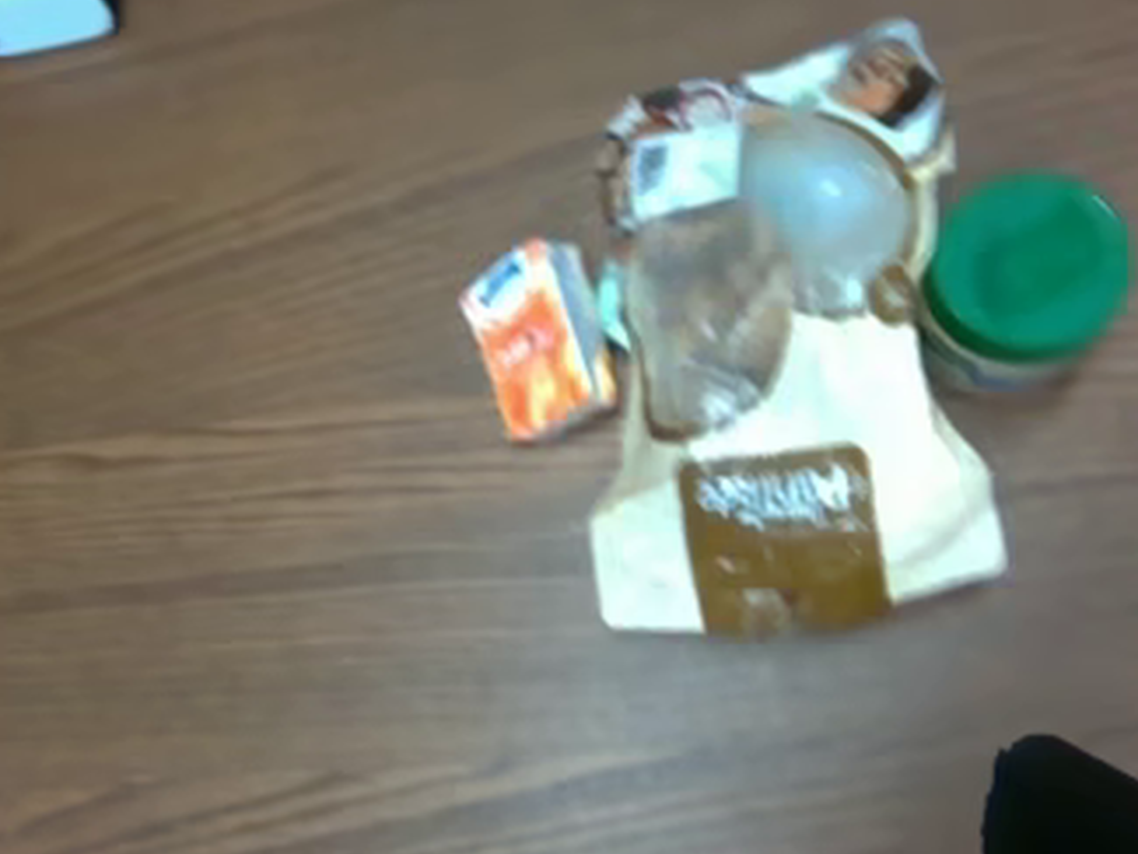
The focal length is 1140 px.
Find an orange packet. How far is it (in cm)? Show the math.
Location: (530, 306)
Edge pixels: (509, 252), (571, 423)
Apparent span = sqrt((571 - 509)**2 + (423 - 252)**2) = 182 px
True span ~ 7.9 cm
Depth = focal length * true span / apparent span = 1140 * 7.9 / 182 = 49.5 cm
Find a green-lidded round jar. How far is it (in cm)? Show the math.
Location: (1027, 278)
Edge pixels: (1027, 176), (1027, 390)
Apparent span = 390 - 176 = 214 px
True span ~ 7.9 cm
Depth = focal length * true span / apparent span = 1140 * 7.9 / 214 = 42.1 cm
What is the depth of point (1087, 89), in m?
0.48
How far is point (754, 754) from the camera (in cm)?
45.5
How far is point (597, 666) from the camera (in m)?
0.48
